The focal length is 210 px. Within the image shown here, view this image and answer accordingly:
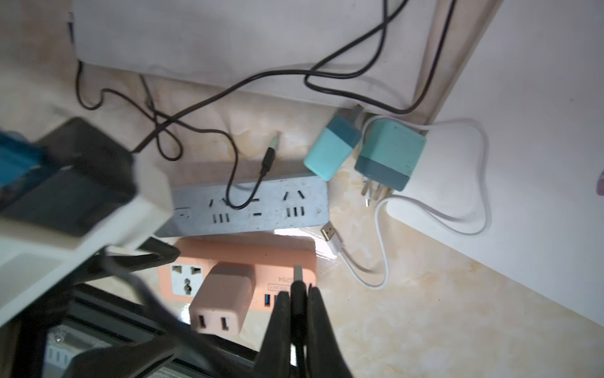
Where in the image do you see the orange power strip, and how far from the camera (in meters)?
(248,259), 0.206 meters

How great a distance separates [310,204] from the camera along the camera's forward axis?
0.620 ft

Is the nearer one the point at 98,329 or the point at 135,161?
the point at 135,161

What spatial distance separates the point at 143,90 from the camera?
8.22 inches

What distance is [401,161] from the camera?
174 millimetres

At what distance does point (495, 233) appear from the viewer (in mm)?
193

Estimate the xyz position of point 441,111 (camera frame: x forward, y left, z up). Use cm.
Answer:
(18.0, -12.4, 5.7)

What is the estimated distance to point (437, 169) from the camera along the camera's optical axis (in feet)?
0.615

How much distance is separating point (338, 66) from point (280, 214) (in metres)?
0.128

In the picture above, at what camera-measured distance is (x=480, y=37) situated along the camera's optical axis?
0.553 ft

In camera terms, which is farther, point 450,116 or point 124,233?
point 450,116

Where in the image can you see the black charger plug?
(298, 273)

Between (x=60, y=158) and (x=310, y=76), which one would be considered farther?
(x=310, y=76)

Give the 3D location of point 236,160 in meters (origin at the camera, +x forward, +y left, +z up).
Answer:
(0.211, 0.059, 0.021)

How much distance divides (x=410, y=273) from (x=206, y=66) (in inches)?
10.74

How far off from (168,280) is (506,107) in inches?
13.44

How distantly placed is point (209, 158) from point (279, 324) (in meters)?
0.178

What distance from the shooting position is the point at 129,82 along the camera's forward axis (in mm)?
208

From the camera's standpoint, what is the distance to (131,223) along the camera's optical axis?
93 millimetres
